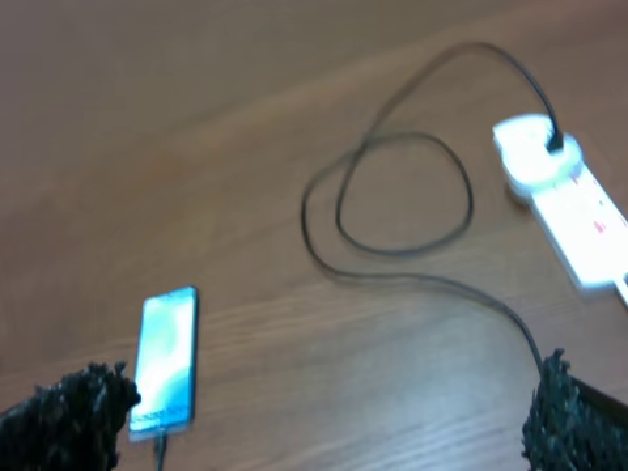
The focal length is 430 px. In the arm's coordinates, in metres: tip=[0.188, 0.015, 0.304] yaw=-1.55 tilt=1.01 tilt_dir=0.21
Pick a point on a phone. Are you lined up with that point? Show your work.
Phone: pixel (165, 374)
Going straight down, the gripper lands at: (441, 467)
Gap right in the picture ≈ -0.288 m
Gap up in the picture ≈ 0.091 m
Picture right, in the arm's axes = (cos(yaw), sin(yaw)) = (cos(-1.55), sin(-1.55)) = (0.021, -1.000)
Picture up, in the arm's axes = (-sin(yaw), cos(yaw)) = (1.000, 0.021)
Move = gap right × picture right + gap up × picture up = -0.288 × (0.021, -1.000) + 0.091 × (1.000, 0.021) = (0.085, 0.290) m
Goal = tip + move = (0.188, 0.015) + (0.085, 0.290) = (0.273, 0.305) m
Length of the move = √(0.085² + 0.290²) = 0.302 m
Lined up (within 0.02 m)? 0.302 ≥ 0.02, so no
